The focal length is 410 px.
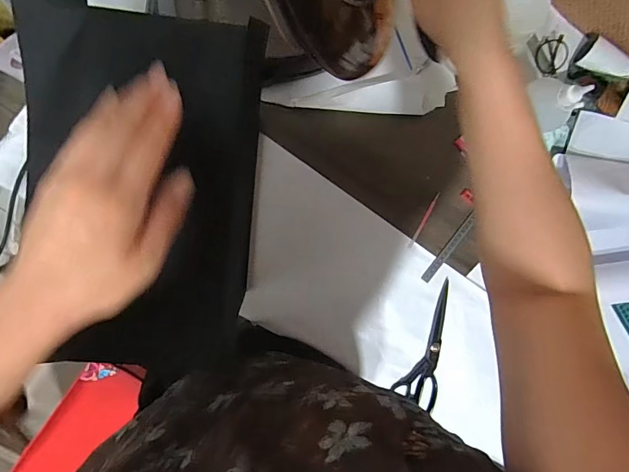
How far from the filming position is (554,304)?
12.66 inches

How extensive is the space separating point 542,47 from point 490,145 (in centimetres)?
52.0

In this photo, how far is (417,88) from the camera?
67.3 cm

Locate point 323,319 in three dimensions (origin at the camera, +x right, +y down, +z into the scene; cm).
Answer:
(1.5, 14.2, 69.4)

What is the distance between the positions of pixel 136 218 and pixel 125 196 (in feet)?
0.050

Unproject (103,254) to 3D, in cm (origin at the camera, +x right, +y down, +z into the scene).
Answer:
(-13.0, 1.1, 25.2)

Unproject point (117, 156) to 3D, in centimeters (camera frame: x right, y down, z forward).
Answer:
(-12.3, -5.0, 25.6)

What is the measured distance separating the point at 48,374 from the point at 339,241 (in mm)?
1238

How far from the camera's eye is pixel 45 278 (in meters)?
0.248

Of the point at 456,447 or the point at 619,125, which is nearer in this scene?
the point at 456,447

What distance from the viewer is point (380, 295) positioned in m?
0.706

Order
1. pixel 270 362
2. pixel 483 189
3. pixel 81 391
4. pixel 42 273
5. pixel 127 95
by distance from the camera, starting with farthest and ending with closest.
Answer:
pixel 81 391
pixel 270 362
pixel 483 189
pixel 127 95
pixel 42 273

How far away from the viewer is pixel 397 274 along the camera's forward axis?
0.709 meters

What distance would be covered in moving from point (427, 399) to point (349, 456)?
52.6 centimetres

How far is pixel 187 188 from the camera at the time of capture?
28.5cm

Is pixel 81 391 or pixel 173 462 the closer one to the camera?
pixel 173 462

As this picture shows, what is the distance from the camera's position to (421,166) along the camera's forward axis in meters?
0.706

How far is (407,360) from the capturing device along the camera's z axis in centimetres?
70.7

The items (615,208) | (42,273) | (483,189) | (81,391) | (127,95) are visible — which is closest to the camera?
(42,273)

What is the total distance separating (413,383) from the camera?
0.710 meters

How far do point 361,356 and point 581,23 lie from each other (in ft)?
2.225

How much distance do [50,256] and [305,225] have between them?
464mm

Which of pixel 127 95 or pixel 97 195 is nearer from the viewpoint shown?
pixel 97 195
